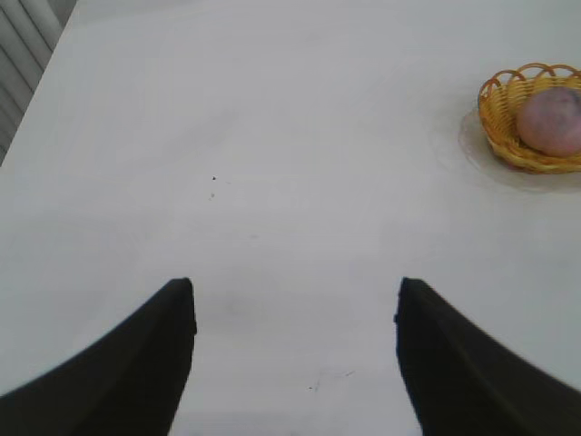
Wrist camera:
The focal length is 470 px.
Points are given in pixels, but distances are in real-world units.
The vector from the point at column 368, row 123 to the point at column 453, row 37 has a length of 16 cm.
As the crow flies, the point at column 113, row 399 to the point at column 487, row 22 is 55 cm.
Measured point to point, the point at column 409, row 64 and the point at column 356, row 53 are 6 cm apart.
From the viewpoint of this photo, the point at column 113, row 399 is 7 cm away.
Of the point at column 487, row 22 and the point at column 34, row 355, the one nearer the lens is the point at column 34, row 355.
The distance from the camera to the point at column 453, row 37 is 49 cm.
The depth at the point at column 356, row 53 is 48 cm.
The point at column 409, row 64 sits 47 cm from the camera.
